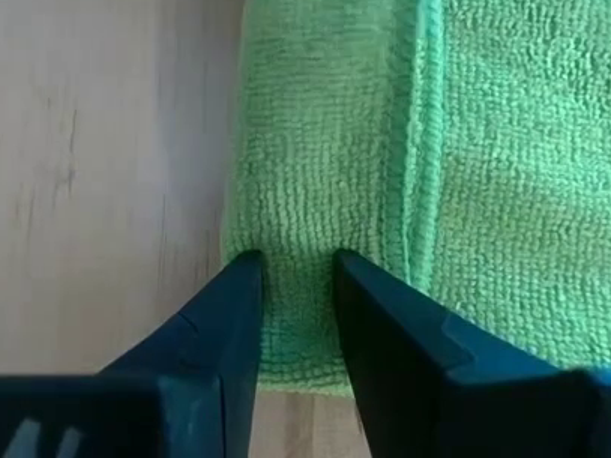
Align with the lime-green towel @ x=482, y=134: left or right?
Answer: Right
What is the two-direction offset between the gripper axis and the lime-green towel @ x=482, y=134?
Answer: Right 4.1 centimetres / up 2.9 centimetres
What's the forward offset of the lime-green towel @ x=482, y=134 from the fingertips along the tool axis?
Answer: 1.1 centimetres
